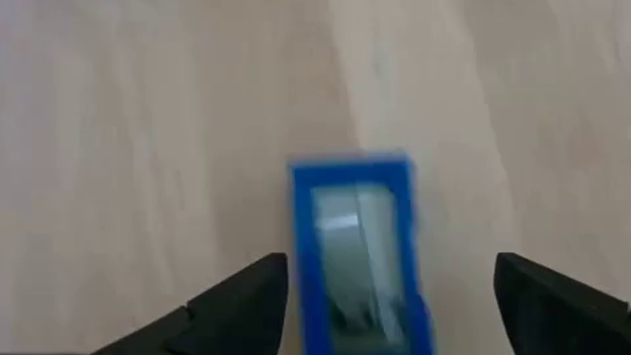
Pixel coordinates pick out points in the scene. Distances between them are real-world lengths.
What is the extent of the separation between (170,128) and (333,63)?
57mm

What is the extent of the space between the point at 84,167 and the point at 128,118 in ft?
0.064

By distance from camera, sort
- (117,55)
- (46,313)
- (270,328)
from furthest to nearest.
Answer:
(117,55) → (46,313) → (270,328)

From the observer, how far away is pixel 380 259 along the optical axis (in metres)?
0.114

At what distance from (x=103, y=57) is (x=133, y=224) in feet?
0.185

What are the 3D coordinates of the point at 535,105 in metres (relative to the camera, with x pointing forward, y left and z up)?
(0.142, -0.075, 0.024)

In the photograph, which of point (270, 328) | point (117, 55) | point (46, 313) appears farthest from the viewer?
point (117, 55)

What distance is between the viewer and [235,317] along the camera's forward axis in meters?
0.073

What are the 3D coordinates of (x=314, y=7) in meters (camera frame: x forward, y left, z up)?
(0.152, 0.000, 0.058)

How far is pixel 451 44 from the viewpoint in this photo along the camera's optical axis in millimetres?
148

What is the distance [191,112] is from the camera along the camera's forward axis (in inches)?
5.58

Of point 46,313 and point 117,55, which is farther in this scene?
point 117,55

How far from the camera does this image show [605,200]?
13.3cm

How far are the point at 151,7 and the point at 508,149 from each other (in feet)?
0.420

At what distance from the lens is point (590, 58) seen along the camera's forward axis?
0.147m

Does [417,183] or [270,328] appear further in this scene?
[417,183]

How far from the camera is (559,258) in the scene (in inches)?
5.07

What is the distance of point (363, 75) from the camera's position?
145 mm

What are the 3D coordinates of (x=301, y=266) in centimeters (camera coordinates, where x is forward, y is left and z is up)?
(11.4, 0.3, -2.4)

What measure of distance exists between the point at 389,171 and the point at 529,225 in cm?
5.1

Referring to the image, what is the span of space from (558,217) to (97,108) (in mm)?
151

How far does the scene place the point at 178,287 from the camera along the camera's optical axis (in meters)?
0.128
